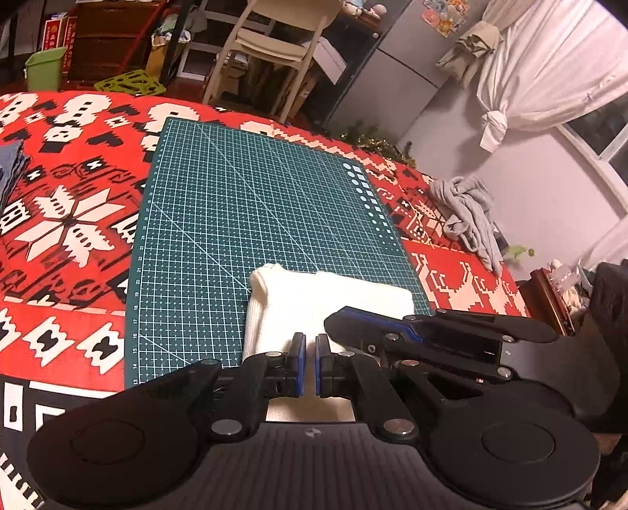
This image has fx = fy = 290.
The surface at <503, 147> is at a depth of 44.7 inches.
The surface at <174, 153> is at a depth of 10.5 inches.
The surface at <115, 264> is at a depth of 7.1 inches.
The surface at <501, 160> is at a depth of 45.6 inches.
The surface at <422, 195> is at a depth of 19.5 inches.
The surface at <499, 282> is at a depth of 17.8 inches.
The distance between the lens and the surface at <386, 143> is 61.8 inches.
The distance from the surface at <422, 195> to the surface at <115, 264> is 19.1 inches.
